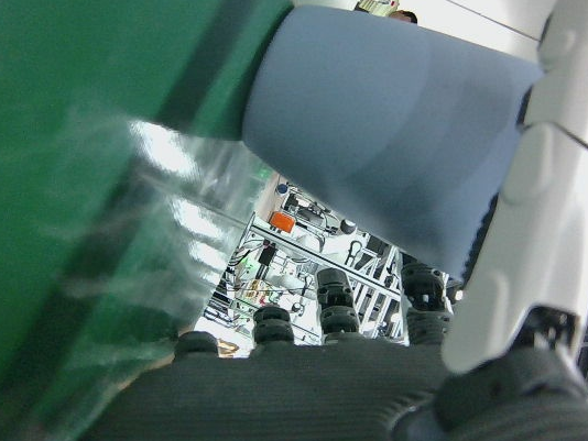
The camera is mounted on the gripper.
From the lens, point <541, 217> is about 3.4 inches away.
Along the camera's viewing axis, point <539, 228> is 3.4 inches out.
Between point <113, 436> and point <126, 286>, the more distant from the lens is point <126, 286>.
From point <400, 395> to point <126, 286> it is 3.0 inches.
